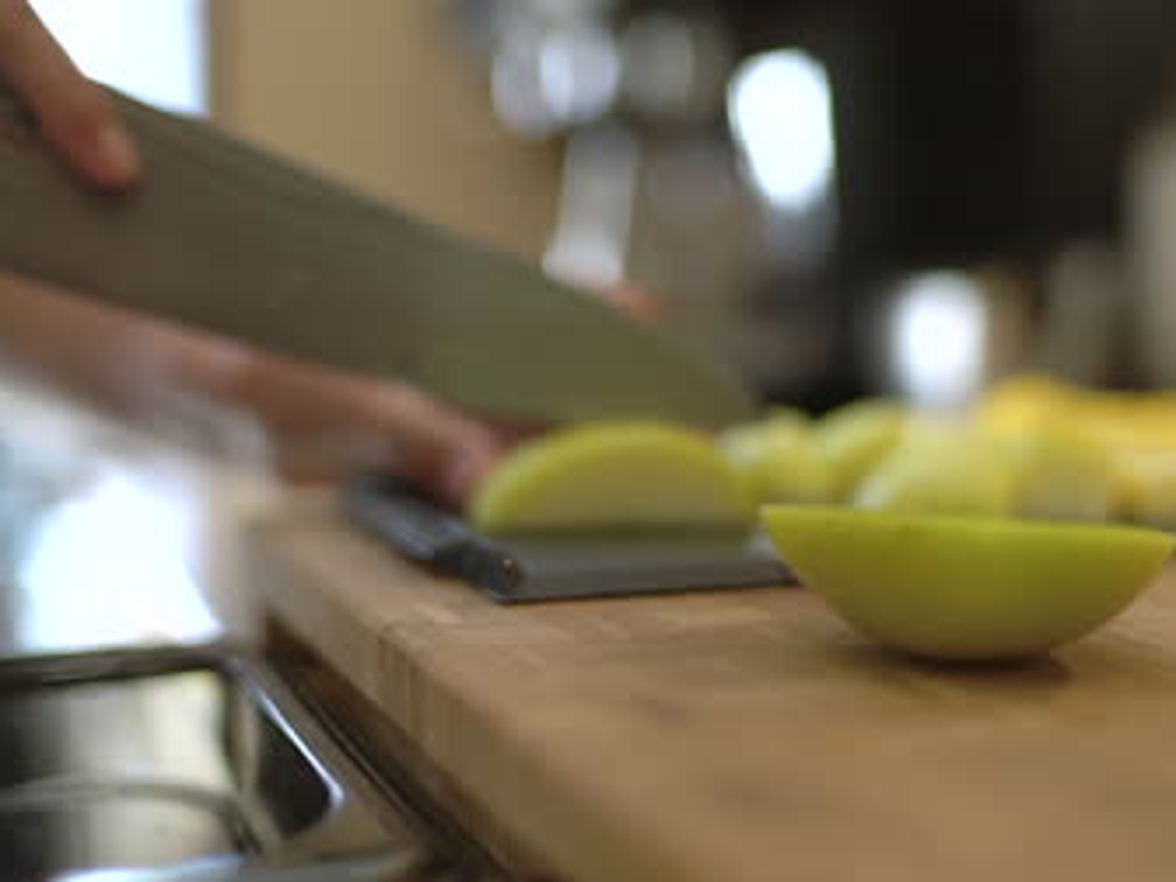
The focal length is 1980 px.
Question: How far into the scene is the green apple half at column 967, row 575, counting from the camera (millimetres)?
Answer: 336

